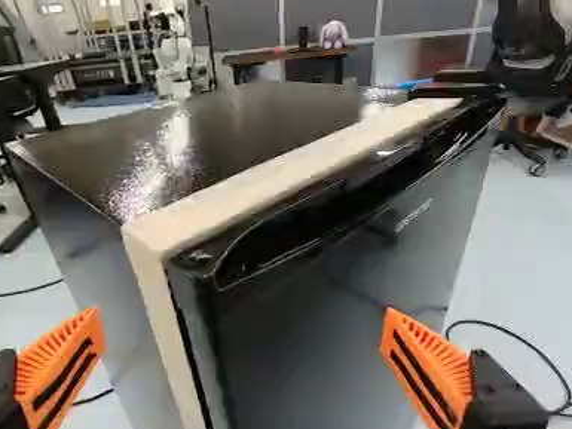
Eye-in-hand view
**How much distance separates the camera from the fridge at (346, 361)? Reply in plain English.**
The camera is 35 cm from the fridge at (346, 361).

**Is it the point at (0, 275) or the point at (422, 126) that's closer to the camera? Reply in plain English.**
It looks like the point at (422, 126) is nearer.

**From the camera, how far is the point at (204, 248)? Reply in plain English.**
About 20 cm.

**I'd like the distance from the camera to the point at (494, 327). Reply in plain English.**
About 121 cm.

